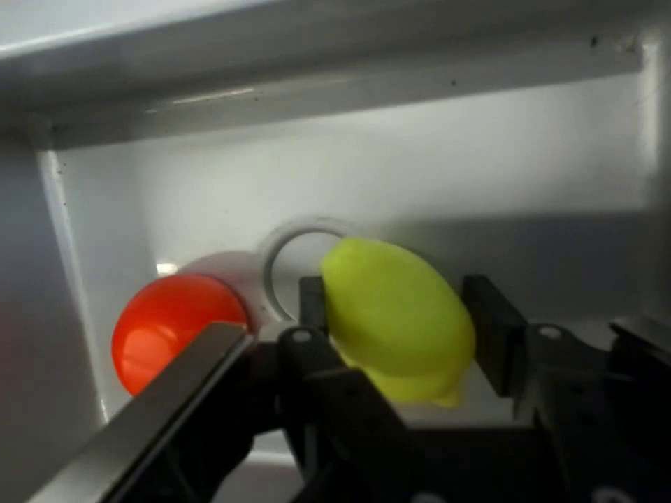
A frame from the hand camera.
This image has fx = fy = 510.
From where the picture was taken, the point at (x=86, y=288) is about 21.1 cm away.
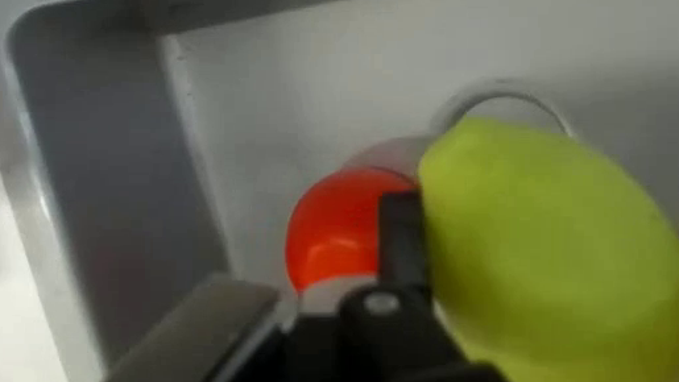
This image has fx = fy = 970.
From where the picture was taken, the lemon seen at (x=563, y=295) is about 14.3 cm away.
